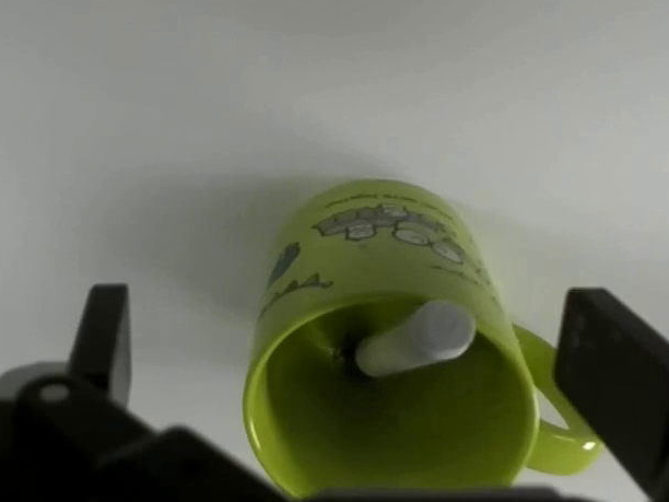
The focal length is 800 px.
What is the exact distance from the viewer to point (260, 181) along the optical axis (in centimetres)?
31.9

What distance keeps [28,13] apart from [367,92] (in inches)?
5.20

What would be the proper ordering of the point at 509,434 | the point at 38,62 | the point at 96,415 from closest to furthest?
the point at 96,415 < the point at 509,434 < the point at 38,62

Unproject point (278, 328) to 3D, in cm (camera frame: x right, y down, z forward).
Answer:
(-1.7, 2.3, 24.3)

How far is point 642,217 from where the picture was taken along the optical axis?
32.6 cm

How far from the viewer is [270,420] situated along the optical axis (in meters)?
0.27

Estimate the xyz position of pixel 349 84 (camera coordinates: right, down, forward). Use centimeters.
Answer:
(0.5, -6.2, 30.2)

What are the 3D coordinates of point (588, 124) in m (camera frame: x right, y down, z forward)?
(0.091, -0.047, 0.310)

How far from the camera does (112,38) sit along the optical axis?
0.962ft

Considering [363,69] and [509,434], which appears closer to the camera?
[509,434]

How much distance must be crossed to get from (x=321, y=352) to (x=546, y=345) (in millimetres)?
85

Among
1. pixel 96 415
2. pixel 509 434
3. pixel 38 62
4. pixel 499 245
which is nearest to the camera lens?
pixel 96 415

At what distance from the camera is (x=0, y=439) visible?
0.11m

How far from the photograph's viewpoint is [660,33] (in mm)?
296

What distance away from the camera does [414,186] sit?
1.052ft

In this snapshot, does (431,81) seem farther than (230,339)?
No

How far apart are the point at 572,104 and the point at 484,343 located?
0.10m

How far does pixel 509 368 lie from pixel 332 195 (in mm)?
96

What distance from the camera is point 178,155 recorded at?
314 mm

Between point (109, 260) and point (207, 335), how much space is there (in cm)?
5.4

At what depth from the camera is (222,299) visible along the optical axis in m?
0.34

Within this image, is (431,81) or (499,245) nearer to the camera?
(431,81)

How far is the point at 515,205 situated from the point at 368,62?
8.0 cm
